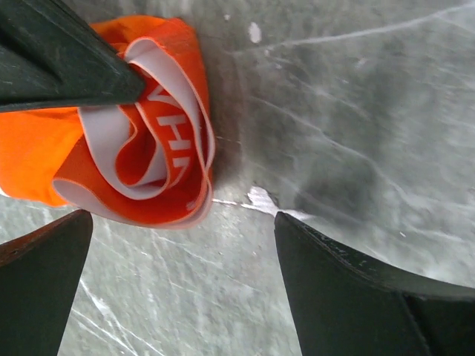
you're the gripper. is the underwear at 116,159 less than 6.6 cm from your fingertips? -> Yes
